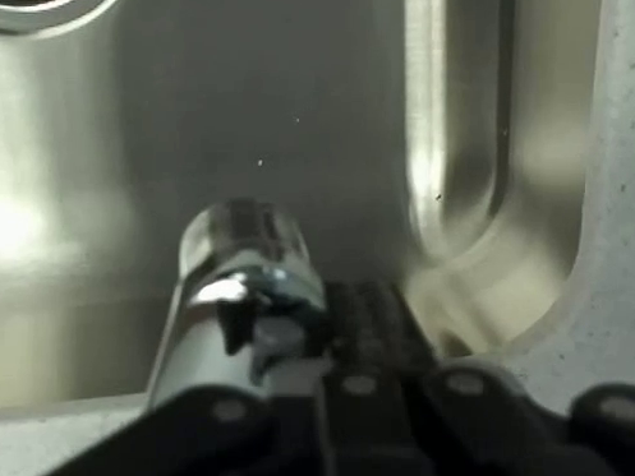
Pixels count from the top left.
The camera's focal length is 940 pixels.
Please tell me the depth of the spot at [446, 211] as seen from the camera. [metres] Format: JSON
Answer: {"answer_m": 0.452}
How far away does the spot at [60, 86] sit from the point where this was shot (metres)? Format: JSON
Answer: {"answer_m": 0.431}
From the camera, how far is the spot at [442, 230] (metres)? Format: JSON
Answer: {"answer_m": 0.452}
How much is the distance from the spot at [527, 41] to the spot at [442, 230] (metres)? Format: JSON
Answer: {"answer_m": 0.101}
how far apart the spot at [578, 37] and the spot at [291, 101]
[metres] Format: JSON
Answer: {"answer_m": 0.155}
